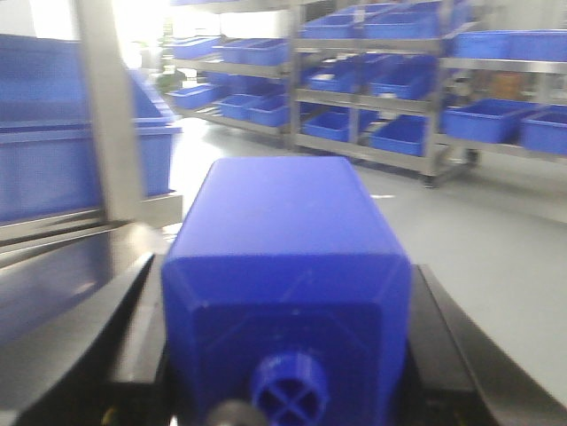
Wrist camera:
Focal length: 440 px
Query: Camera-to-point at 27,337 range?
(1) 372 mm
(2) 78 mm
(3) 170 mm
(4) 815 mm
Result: 2
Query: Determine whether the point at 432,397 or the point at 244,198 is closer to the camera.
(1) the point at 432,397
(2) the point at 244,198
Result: 1
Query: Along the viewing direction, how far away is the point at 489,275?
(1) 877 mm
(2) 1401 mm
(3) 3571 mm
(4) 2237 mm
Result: 4
